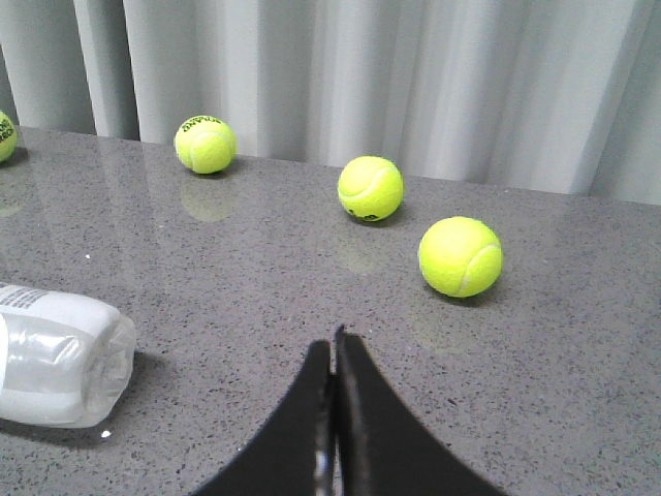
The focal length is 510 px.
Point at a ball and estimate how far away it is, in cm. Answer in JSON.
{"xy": [460, 252], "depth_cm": 39.6}
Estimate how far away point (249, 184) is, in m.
0.589
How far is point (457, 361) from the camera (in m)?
0.364
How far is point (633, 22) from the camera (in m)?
0.533
